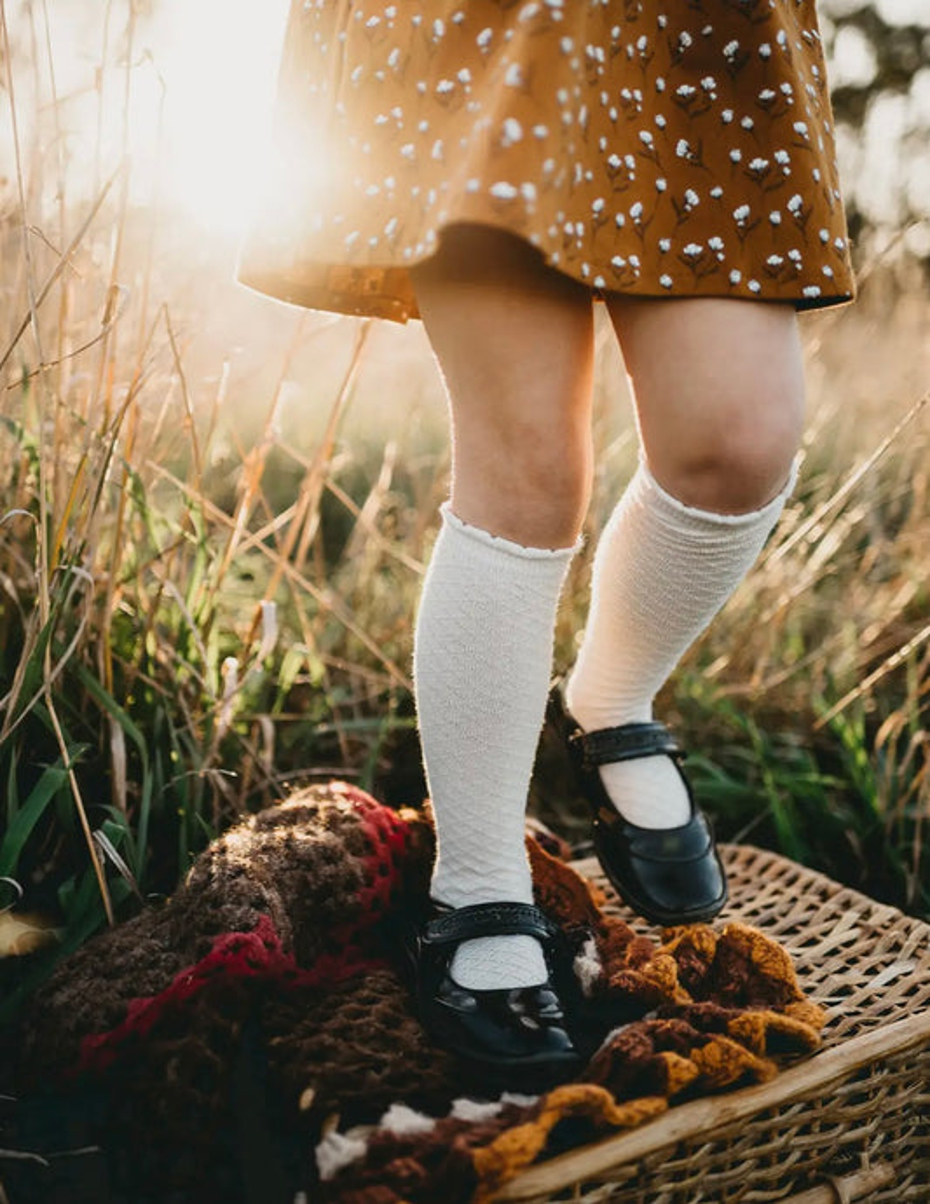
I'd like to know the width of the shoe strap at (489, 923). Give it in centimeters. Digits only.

1.5

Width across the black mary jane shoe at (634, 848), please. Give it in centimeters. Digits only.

5.9

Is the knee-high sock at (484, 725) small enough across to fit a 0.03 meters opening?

no

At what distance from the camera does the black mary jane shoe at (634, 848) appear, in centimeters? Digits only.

83.0

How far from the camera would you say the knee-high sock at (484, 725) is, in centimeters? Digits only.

73.2

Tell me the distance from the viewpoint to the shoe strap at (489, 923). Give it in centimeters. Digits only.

73.1

